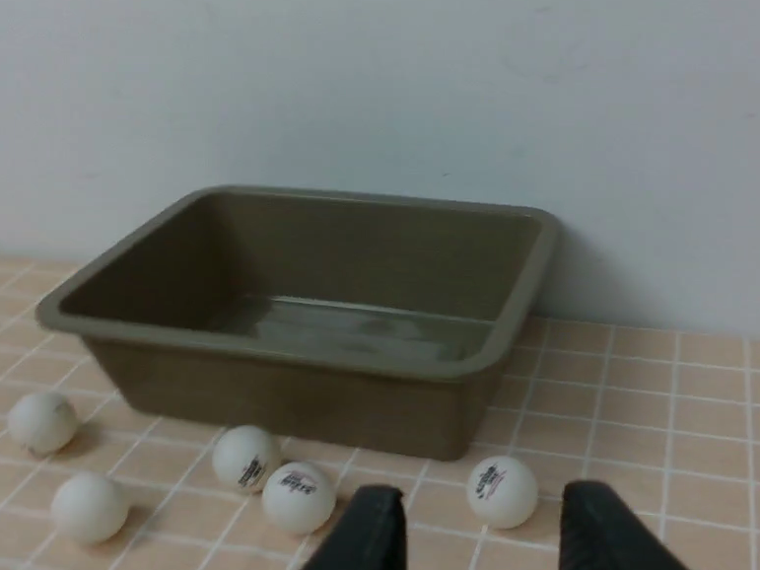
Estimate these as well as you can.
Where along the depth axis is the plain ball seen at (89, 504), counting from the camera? 49.2 cm
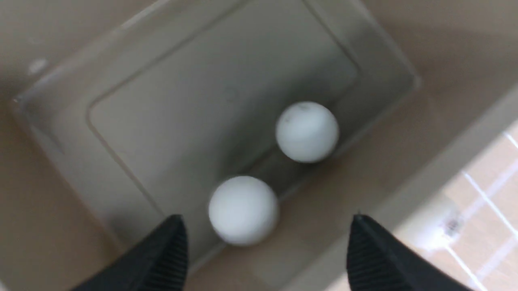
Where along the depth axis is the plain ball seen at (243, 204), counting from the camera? 21.6 cm
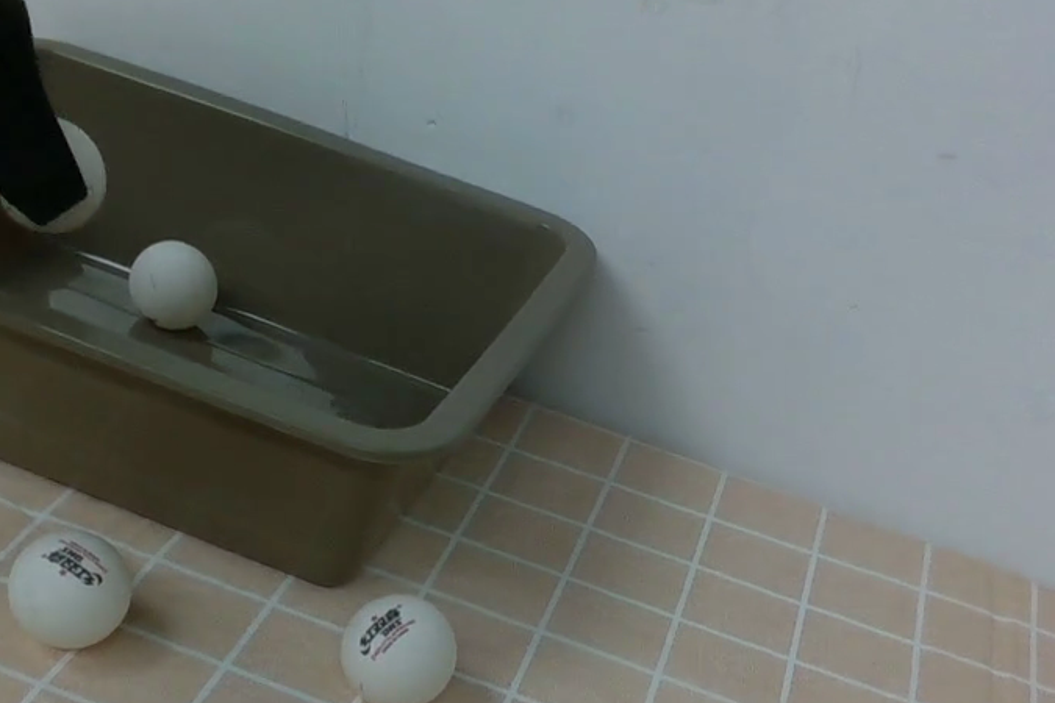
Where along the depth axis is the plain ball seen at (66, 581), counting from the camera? 46.5 cm
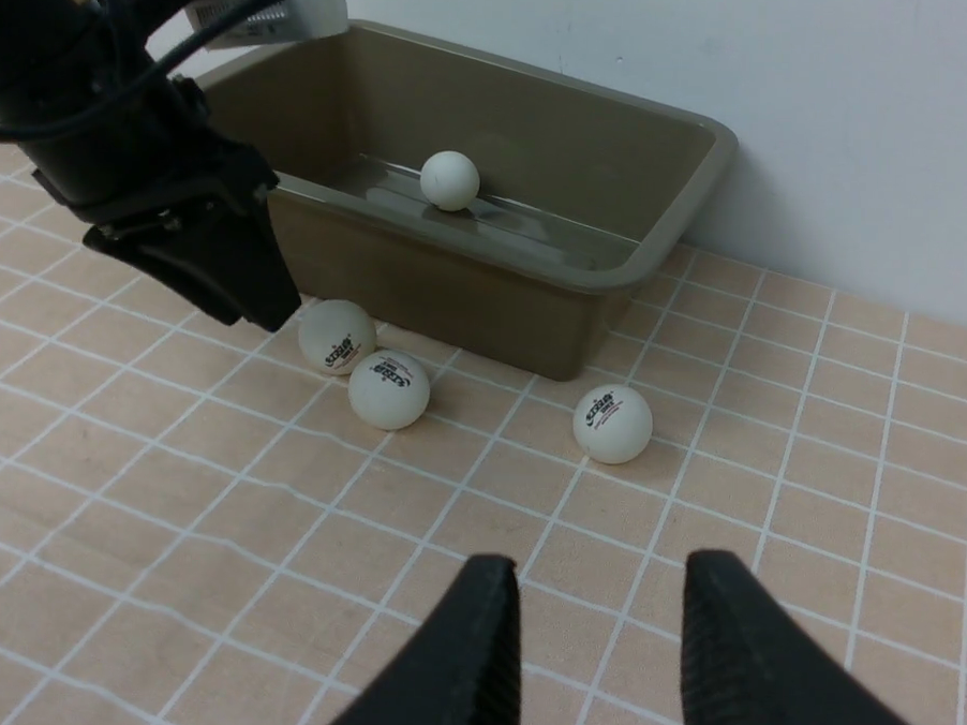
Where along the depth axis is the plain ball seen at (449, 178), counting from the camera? 64.6 cm
